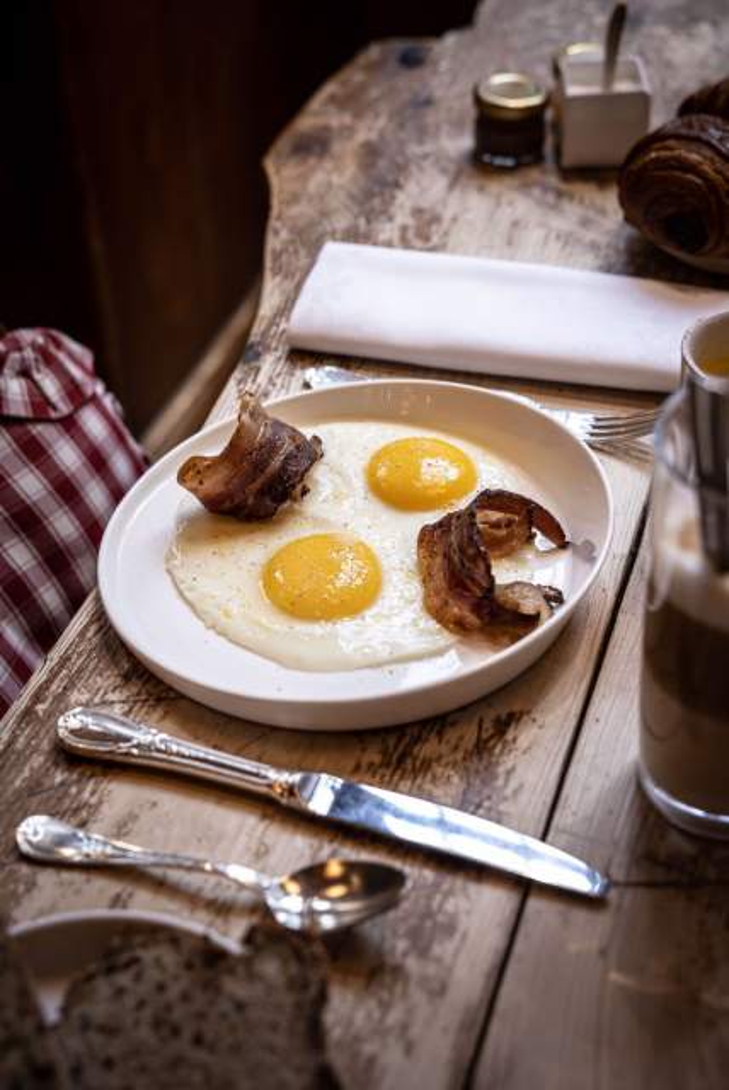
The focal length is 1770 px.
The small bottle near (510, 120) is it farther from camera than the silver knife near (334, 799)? yep
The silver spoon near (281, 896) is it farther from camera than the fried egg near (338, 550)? nope
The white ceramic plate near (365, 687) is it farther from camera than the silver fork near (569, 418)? nope
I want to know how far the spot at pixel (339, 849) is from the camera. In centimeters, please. about 66.2 centimeters
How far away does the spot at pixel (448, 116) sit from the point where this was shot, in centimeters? about 114.3 centimeters
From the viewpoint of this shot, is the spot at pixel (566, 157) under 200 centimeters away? yep
